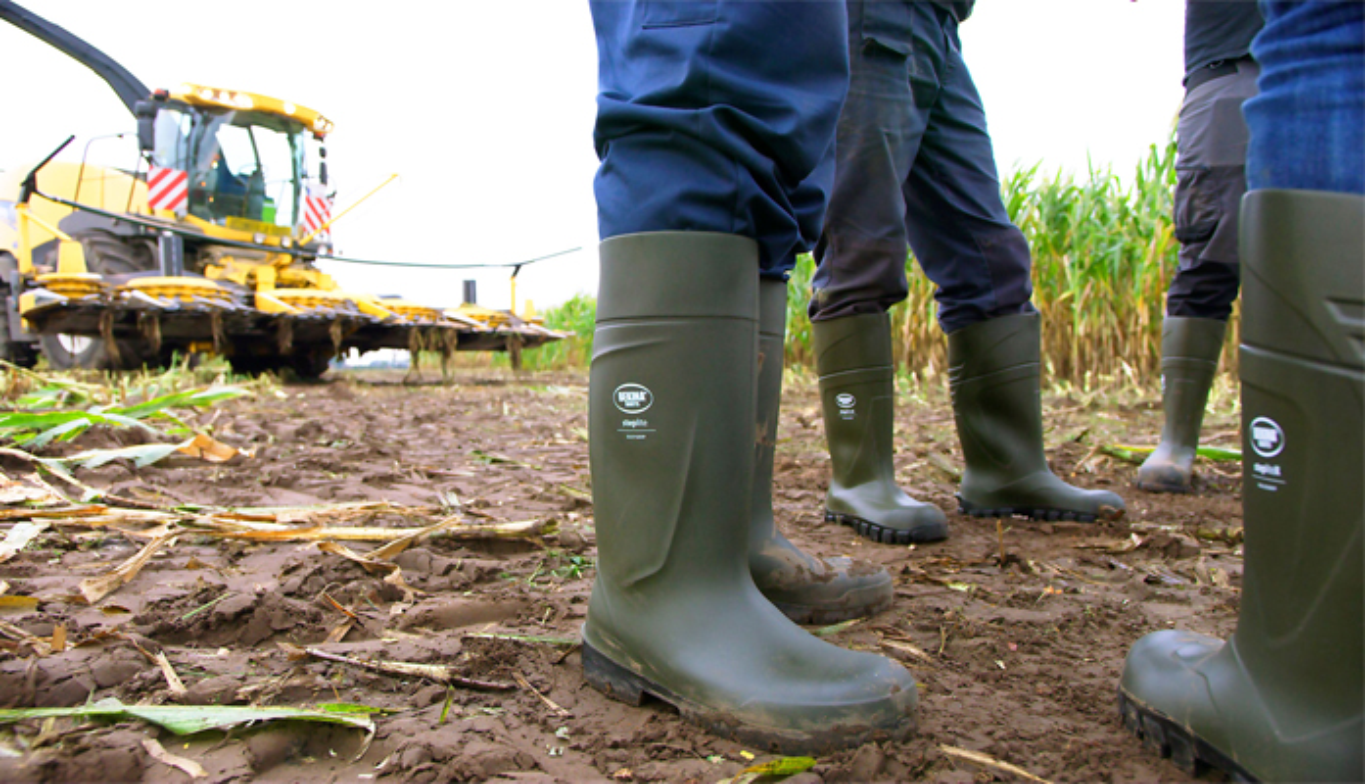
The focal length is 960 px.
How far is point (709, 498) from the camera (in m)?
0.810
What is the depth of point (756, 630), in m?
0.801
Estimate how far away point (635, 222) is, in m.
0.820
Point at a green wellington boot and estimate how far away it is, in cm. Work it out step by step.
Location: (1289, 520)
Edges: (1248, 779), (1324, 196)
Apparent size = sqrt((1324 - 1248)**2 + (779 - 196)**2) = 588 px
Physical size ~ 39.7 cm
Depth = focal length * physical size / apparent size = 960 * 39.7 / 588 = 64.8 cm
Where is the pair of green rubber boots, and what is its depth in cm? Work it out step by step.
Location: (715, 514)
Edges: (637, 236), (778, 749)
Apparent size = sqrt((778 - 637)**2 + (749 - 236)**2) = 532 px
Physical size ~ 44.6 cm
Depth = focal length * physical size / apparent size = 960 * 44.6 / 532 = 80.5 cm
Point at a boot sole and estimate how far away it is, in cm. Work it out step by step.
Location: (723, 722)
Edges: (586, 679), (903, 737)
Apparent size = sqrt((903 - 586)**2 + (737 - 679)**2) = 322 px
Physical size ~ 25.8 cm
Depth = focal length * physical size / apparent size = 960 * 25.8 / 322 = 76.9 cm
